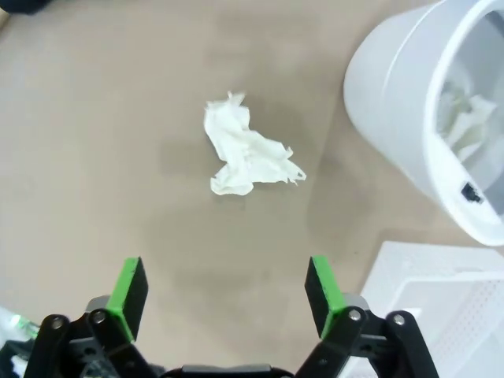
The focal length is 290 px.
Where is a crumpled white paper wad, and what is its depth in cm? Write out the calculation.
Pixel: (249, 153)
Opposite edges: (241, 93), (258, 182)
Size in the image = sqrt((258 - 241)^2 + (182 - 93)^2) = 91 px
True size ≈ 7.5 cm
Depth = focal length * true size / size in the image = 290 * 7.5 / 91 = 23.9 cm
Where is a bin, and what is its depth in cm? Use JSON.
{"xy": [429, 110], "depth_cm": 10.0}
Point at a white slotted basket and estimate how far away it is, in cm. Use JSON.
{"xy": [441, 287], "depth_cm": 31.9}
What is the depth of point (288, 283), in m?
0.31
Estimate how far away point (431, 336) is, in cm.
36.5
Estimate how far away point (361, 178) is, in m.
0.25
